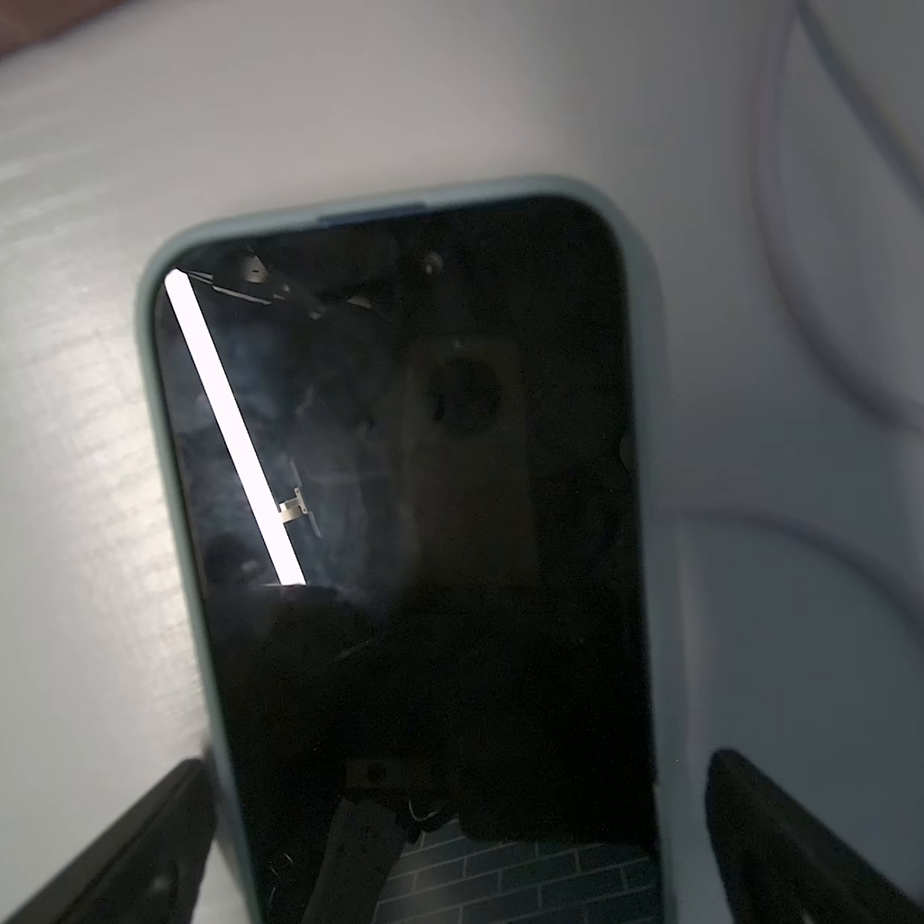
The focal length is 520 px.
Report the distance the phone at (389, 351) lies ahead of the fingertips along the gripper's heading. Approx. 0.017 metres.
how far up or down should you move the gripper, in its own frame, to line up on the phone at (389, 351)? Up by 0.068 metres.
